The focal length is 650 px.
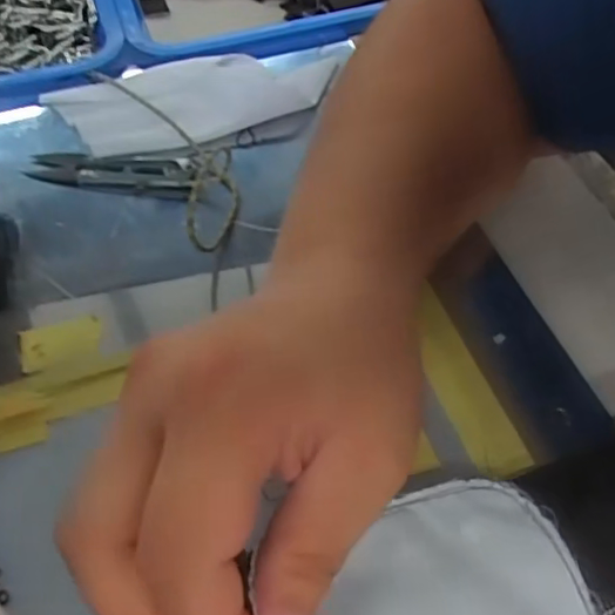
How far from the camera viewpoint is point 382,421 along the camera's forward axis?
18.4 cm

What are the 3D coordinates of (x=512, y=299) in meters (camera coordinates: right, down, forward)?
(0.107, -0.004, 0.345)

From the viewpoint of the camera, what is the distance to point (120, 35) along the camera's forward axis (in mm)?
464

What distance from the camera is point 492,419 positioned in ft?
0.962

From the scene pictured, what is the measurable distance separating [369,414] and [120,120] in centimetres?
30.0

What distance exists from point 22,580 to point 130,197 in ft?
0.693

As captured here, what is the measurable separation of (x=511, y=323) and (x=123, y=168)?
237 mm

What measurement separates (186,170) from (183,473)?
26.1 centimetres

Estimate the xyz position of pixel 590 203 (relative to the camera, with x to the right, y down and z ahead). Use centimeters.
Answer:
(17.1, -6.3, 40.0)

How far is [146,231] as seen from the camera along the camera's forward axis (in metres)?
0.363

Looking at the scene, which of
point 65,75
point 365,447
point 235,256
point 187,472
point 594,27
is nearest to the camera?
point 187,472

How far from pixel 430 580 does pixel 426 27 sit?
25.6 centimetres

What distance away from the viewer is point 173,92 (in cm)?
41.9

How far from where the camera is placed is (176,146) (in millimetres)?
395

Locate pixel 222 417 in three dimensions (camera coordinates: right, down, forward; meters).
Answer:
(-0.021, 0.026, 0.156)

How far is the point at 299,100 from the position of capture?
16.49 inches

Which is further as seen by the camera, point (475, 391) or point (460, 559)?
point (475, 391)

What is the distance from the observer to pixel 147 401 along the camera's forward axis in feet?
0.545

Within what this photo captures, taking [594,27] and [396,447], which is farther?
[594,27]

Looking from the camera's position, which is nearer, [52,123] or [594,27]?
[594,27]

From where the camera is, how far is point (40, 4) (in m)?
0.491

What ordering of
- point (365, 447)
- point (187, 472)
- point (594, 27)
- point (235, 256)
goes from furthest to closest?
1. point (235, 256)
2. point (594, 27)
3. point (365, 447)
4. point (187, 472)

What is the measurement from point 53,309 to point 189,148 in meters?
0.132
